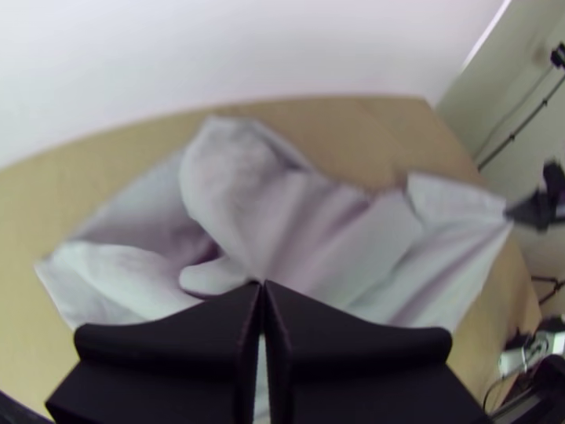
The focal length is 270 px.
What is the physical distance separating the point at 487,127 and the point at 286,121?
4.826 ft

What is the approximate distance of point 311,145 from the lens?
0.449m

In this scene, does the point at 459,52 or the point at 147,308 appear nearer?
the point at 147,308

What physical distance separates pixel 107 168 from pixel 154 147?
0.078 meters

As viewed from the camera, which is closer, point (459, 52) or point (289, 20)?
point (289, 20)

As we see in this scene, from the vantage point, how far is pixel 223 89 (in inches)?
16.69

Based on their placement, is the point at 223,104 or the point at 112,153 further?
the point at 223,104

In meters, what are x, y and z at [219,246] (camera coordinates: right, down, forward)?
(-0.075, 0.042, 0.316)

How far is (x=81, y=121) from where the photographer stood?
321 millimetres

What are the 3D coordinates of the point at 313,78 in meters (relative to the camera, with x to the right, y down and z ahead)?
(0.066, -0.267, 0.497)

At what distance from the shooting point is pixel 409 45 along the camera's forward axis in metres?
0.510

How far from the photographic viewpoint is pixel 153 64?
318 millimetres

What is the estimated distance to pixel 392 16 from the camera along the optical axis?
1.347 ft

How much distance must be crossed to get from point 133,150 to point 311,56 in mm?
351

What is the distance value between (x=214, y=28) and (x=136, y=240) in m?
0.311

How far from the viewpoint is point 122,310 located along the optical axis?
0.250 m

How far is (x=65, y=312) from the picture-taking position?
0.224m
